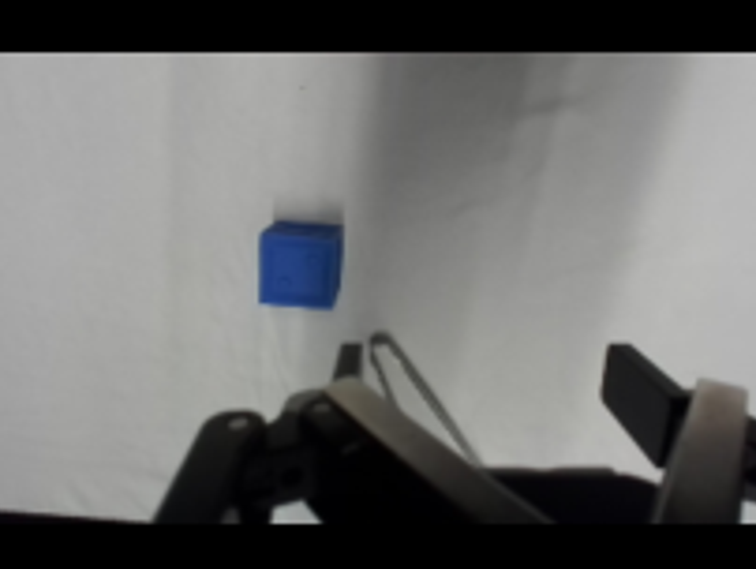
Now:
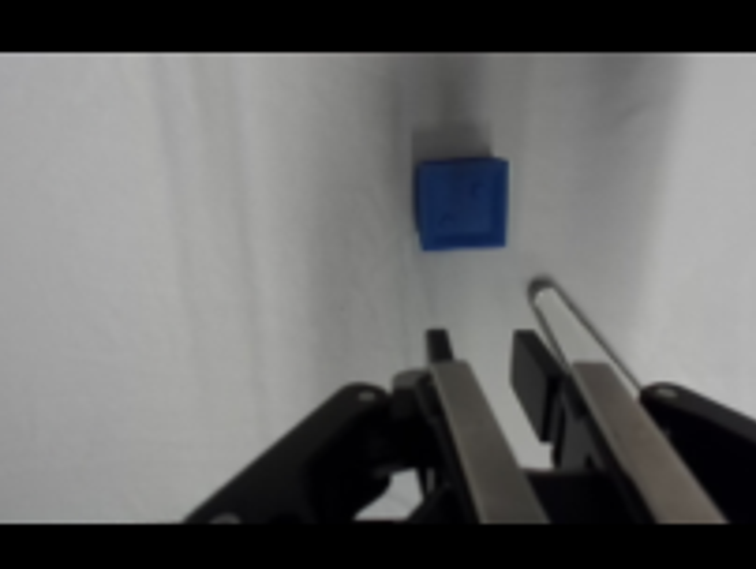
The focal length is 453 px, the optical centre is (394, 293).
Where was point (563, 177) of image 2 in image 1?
[402, 253]
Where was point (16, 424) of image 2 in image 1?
out of view
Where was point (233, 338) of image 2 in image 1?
[97, 354]
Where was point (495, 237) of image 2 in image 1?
[326, 301]
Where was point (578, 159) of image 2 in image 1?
[416, 239]
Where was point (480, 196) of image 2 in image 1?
[313, 266]
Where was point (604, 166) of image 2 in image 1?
[437, 249]
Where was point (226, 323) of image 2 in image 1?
[91, 340]
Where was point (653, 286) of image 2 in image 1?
[475, 353]
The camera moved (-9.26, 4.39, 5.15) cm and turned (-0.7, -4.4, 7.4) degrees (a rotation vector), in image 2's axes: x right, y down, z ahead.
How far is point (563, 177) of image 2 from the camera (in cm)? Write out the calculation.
In image 1: (402, 253)
Lens distortion: small
Without the rotation = (402, 253) rotated by (0.7, 4.4, -7.4) degrees = (431, 244)
Disparity in x = 431 - 563 = -132 px
Pixels from centre = 431 - 394 = 37 px
Depth = (focal length * move right - pixels from centre * move ahead) / disparity = (453 * (-9.26) - 37 * 5.15) / (-132) = (-4194.78 - 190.55) / (-132) = -4385.33 / (-132) = 33.2 cm
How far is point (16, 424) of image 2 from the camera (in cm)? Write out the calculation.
In image 1: out of view, so can't triangulate
Depth ~ 39.8 cm
